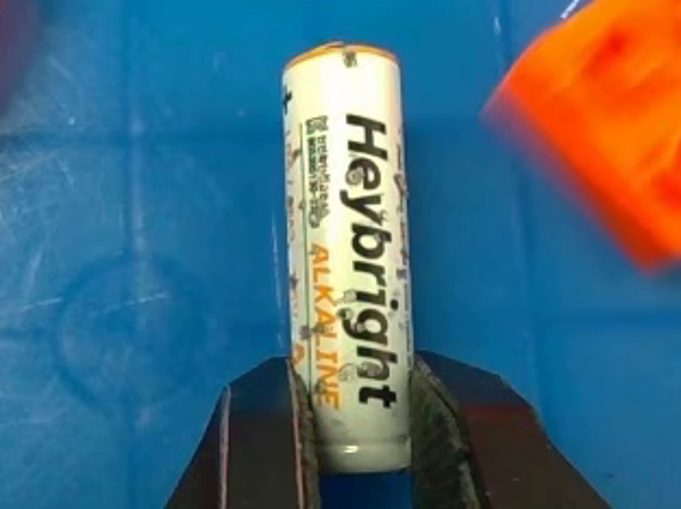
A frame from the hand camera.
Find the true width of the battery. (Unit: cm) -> 1.4 centimeters
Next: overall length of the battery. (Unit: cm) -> 5.0 centimeters
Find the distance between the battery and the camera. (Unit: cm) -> 10.2 centimeters
